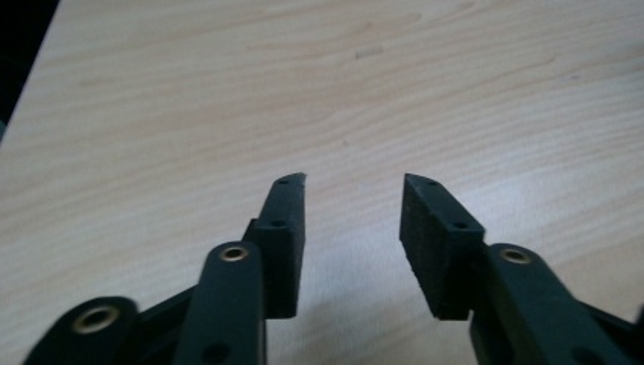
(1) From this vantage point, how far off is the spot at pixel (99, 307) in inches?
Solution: 2.3 inches.
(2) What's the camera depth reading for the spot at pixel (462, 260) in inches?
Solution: 3.0 inches.
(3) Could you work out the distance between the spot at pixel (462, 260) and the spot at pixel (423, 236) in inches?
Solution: 0.6 inches.
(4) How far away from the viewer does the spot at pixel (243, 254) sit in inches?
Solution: 2.8 inches.
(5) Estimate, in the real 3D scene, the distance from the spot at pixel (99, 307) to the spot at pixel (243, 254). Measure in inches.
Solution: 1.1 inches.
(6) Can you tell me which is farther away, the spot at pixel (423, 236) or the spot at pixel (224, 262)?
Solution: The spot at pixel (423, 236).
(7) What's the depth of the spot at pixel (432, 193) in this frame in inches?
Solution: 3.7 inches.
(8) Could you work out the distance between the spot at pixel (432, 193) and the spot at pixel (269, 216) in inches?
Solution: 1.8 inches.
